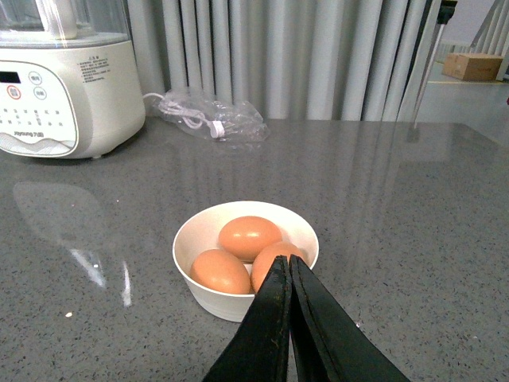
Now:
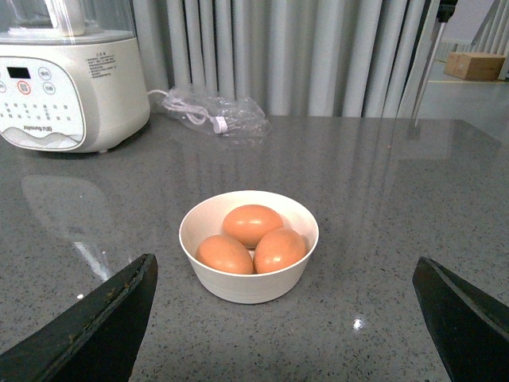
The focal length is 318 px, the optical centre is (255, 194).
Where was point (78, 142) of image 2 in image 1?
[70, 148]
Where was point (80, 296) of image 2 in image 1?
[69, 314]
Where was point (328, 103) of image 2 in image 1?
[327, 106]
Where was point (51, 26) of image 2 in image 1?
[42, 29]
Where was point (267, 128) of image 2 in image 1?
[265, 132]
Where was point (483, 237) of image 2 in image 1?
[488, 248]
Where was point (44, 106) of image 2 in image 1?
[35, 111]
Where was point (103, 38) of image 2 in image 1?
[96, 41]
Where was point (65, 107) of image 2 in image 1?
[57, 112]
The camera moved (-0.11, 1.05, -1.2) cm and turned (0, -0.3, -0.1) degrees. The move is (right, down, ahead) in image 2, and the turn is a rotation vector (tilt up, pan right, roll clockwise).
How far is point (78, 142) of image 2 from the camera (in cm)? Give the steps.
In image 1: (70, 148)
Lens distortion: small
Without the rotation = (70, 148) rotated by (0, 0.3, 0.1) degrees = (72, 148)
Parallax in x = 72 - 78 = -6 px, too small to triangulate
Estimated depth ~ 47.1 cm
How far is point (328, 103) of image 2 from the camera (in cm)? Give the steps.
In image 1: (327, 106)
Lens distortion: small
Without the rotation = (327, 106) rotated by (0, 0.3, 0.1) degrees = (329, 106)
Parallax in y = 106 - 103 = 3 px, too small to triangulate
Estimated depth ~ 71.7 cm
